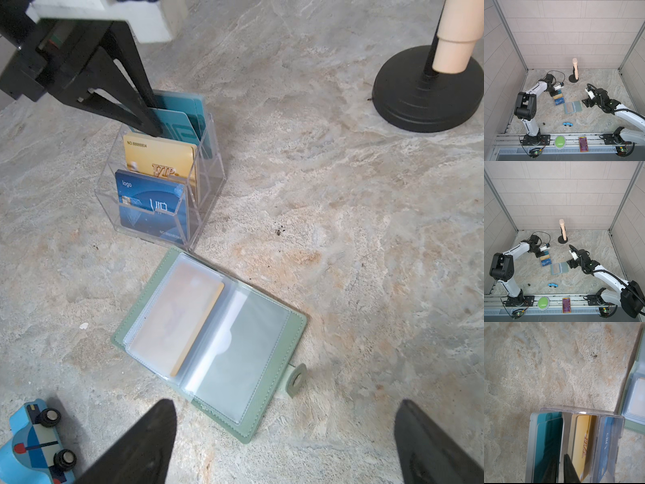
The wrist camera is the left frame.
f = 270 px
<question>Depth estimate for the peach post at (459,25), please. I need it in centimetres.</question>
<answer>20</answer>
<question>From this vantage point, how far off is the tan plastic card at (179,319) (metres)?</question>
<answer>0.25</answer>
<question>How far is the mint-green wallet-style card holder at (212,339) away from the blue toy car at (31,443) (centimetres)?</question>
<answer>15</answer>
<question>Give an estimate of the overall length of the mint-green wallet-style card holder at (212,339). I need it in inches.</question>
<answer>7</answer>
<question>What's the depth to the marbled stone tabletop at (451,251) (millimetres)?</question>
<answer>245</answer>
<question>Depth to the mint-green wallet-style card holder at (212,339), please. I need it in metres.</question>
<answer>0.24</answer>
